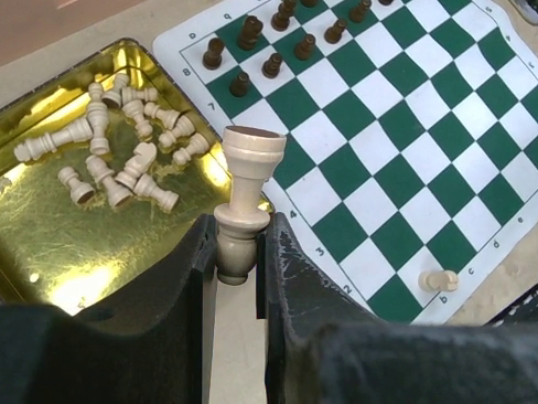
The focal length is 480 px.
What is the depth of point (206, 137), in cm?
36.4
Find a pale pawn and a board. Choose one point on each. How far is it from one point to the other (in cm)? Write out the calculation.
Pale pawn: pixel (74, 133), depth ≈ 34.3 cm
Board: pixel (444, 139), depth ≈ 44.1 cm
Gap in the image plane ≈ 30.5 cm
Depth gap = 44.1 - 34.3 = 9.8 cm
Total distance = sqrt(gap in the image plane^2 + depth gap^2) = sqrt(30.5^2 + 9.8^2) = 32.0 cm
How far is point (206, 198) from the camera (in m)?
0.369
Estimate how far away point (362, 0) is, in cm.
43.3
